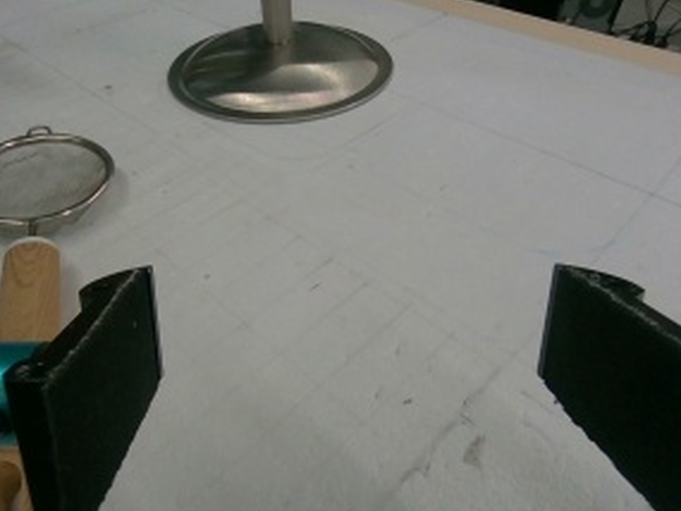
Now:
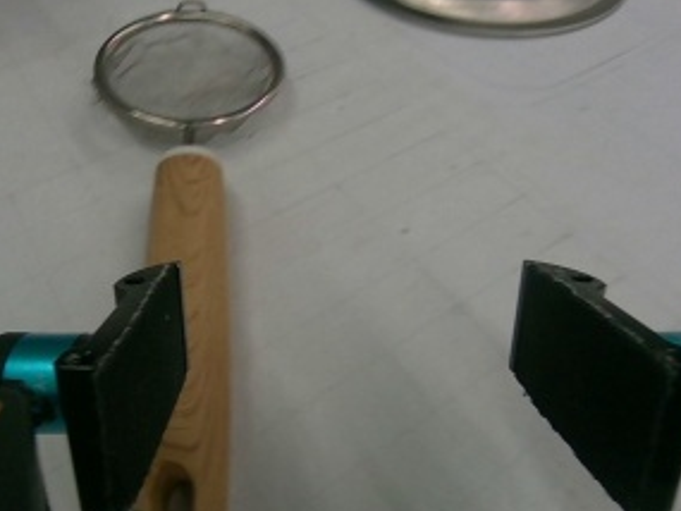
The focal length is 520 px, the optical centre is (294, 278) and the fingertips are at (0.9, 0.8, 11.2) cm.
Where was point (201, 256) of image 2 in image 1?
[34, 315]
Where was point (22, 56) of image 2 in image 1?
out of view
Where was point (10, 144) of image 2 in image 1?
out of view
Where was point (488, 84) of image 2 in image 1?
[281, 158]
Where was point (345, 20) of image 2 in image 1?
[171, 124]
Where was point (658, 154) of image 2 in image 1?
[403, 191]
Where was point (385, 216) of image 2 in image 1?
[193, 267]
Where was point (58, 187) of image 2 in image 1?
out of view
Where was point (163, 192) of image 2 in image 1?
[6, 273]
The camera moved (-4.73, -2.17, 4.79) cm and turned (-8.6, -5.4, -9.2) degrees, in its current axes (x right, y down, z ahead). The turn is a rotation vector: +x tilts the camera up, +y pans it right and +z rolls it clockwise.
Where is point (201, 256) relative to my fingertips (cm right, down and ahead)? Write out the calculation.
Same point in image 1: (34, 315)
Lens distortion: small
Corrected for the turn = (34, 315) rotated by (8.6, 5.4, 9.2) degrees = (95, 200)
Shift in x = 95 − 201 = -106 px
Pixels from centre = 95 − 294 = -199 px
Depth = (focal length × move right − pixels from centre × move ahead) / shift = (520 × (-4.73) − (-199) × 4.79) / (-106) = (-2459.6 − (-953.21)) / (-106) = -1506.39 / (-106) = 14.2 cm
Right of the camera = (x − centre x) × depth / focal length = (201 − 294) × 14.2 / 520 = -2.5 cm
Down from the camera = (y − centre y) × depth / focal length = (256 − 278) × 14.2 / 520 = -0.6 cm
Offset = (right, down, depth) − fingertips = (-2.5, -0.6, 14.2) − (0.9, 0.8, 11.2) = (-3.4, -1.4, 3.0) cm
Between the fingers? no
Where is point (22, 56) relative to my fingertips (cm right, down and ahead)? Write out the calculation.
Same point in image 1: out of view, so can't triangulate
Depth by eye ≈ 22.6 cm
Right of the camera ≈ -11.9 cm
Down from the camera ≈ -9.8 cm
Offset = (right, down, depth) − fingertips = (-11.9, -9.8, 22.6) − (0.9, 0.8, 11.2) = (-12.8, -10.6, 11.4) cm
Between the fingers? no
